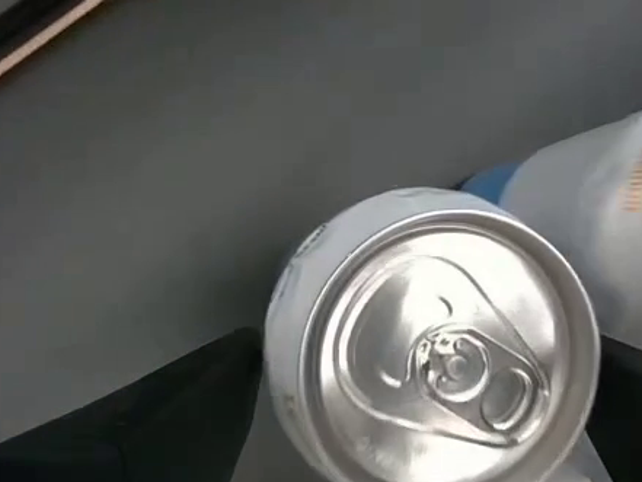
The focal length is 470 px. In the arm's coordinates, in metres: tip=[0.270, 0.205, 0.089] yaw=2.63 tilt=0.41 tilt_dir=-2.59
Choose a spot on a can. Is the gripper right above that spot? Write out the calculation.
Can: at (433, 350)
Where the gripper would land: (421, 349)
Gap right in the image ≈ -0.006 m (measured parallel to the ground, though from here the point appears right of the landing spot)
Gap up in the image ≈ 0.005 m
Image right, in the arm's axes = (cos(yaw), sin(yaw)) = (cos(2.63), sin(2.63)) = (-0.872, 0.490)
Image up, in the arm's axes = (-sin(yaw), cos(yaw)) = (-0.490, -0.872)
Move = gap right × image right + gap up × image up = -0.006 × (-0.872, 0.490) + 0.005 × (-0.490, -0.872) = (0.003, -0.007) m
Goal = tip + move = (0.270, 0.205) + (0.003, -0.007) = (0.273, 0.198) m
Length of the move = √(0.003² + (-0.007)²) = 0.008 m
Lined up (within 0.02 m)? 0.008 < 0.02, so yes
